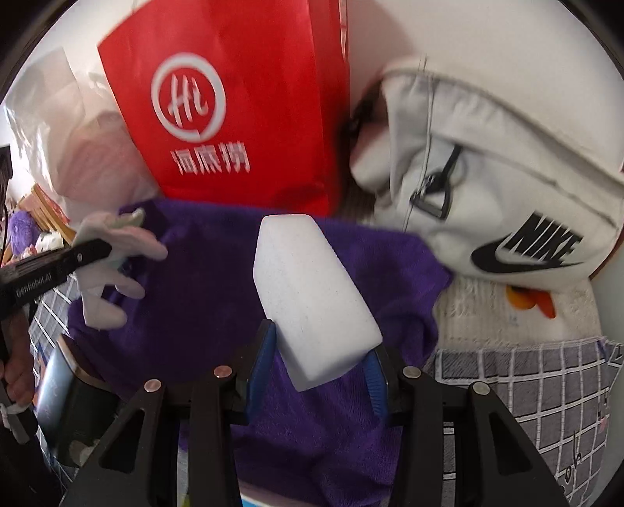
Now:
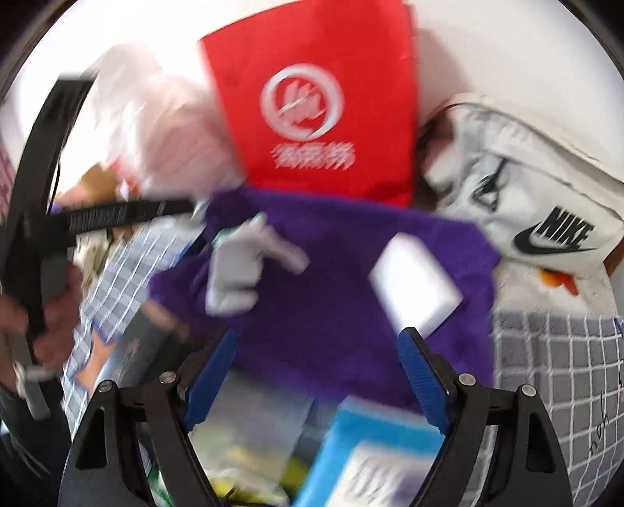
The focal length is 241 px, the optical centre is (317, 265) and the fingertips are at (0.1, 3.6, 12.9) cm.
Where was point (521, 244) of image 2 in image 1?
[482, 261]
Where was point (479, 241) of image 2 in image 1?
[422, 256]
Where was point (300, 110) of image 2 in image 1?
[187, 107]
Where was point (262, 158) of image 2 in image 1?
[166, 165]
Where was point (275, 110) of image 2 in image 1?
[163, 110]
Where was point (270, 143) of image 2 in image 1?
[169, 148]
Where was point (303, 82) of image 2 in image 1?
[185, 74]
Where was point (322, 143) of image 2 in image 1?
[216, 143]
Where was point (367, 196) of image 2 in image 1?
[275, 202]
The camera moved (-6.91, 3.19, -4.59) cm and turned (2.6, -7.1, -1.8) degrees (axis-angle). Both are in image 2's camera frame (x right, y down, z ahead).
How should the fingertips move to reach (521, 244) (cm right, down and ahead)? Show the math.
Same point in image 1: (482, 261)
Lens distortion: too large to triangulate
Depth by eye ≈ 20.2 cm
Right of the camera ≈ 23.4 cm
Down from the camera ≈ -2.4 cm
From the fingertips = (right, down, depth) - fingertips = (23.4, -2.4, 20.2) - (0.1, 3.6, 12.9) = (23.3, -6.0, 7.3) cm
Would the fingertips close on that exact spot? no
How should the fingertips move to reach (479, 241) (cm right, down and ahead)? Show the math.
Same point in image 1: (422, 256)
Lens distortion: too large to triangulate
Depth by eye ≈ 21.0 cm
Right of the camera ≈ 16.9 cm
Down from the camera ≈ -2.5 cm
From the fingertips = (right, down, depth) - fingertips = (16.9, -2.5, 21.0) - (0.1, 3.6, 12.9) = (16.8, -6.1, 8.1) cm
Would the fingertips close on that exact spot? no
